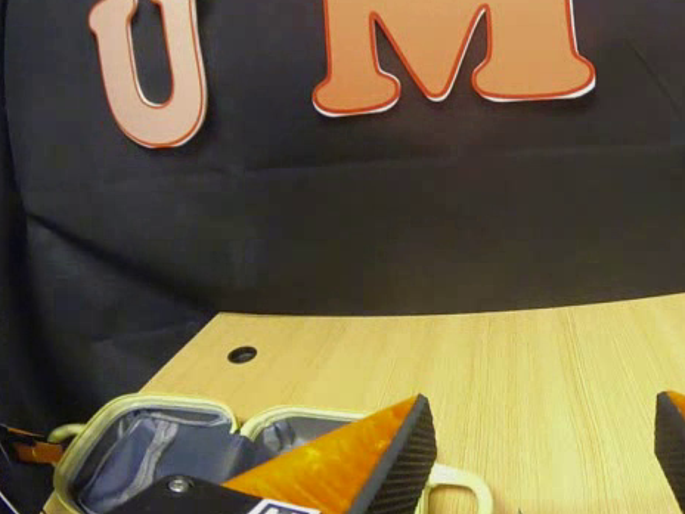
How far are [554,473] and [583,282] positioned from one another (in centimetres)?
36.3

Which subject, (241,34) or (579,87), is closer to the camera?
(579,87)

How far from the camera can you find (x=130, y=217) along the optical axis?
0.839 m

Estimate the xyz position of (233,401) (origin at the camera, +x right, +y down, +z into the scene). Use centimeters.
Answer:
(-18.1, 24.3, 68.9)

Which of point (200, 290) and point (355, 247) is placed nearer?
point (355, 247)

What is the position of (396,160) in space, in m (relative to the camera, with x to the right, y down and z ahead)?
(0.070, -0.146, 0.628)

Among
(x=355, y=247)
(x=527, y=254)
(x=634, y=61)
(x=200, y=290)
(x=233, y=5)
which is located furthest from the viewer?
(x=200, y=290)

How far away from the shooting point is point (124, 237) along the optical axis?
869mm

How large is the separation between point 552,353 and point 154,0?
828 mm

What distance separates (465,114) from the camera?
561 millimetres

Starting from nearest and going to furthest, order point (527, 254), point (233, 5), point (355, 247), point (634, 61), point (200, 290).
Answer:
point (634, 61), point (233, 5), point (527, 254), point (355, 247), point (200, 290)

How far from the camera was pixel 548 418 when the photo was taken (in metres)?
0.493

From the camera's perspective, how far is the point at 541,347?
621 mm

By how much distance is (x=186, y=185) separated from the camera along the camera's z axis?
0.759 meters

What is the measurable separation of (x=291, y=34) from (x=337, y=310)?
0.502 metres

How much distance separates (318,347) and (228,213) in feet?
0.911

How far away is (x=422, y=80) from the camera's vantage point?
548 mm

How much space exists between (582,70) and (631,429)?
493 millimetres

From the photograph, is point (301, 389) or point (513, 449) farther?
point (301, 389)

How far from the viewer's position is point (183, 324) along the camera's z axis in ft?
3.130

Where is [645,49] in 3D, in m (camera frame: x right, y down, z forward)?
(0.352, -0.289, 0.439)

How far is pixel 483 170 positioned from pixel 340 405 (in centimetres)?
41.0

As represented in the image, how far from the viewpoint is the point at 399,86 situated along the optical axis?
56.4cm
